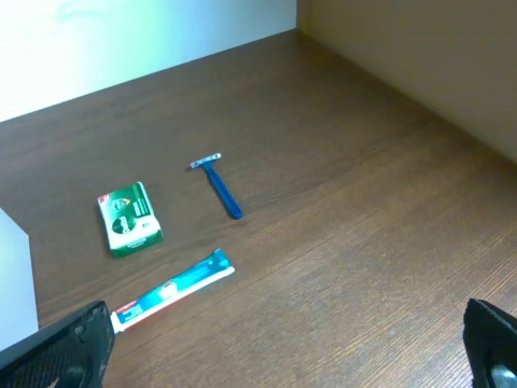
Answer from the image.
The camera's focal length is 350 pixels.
- width of the green packet in scene: 2.2 inches
- the blue razor depth from viewpoint: 19.7 inches
- the blue razor located at column 204, row 162 to the green packet located at column 133, row 226 straight line: 5.6 inches
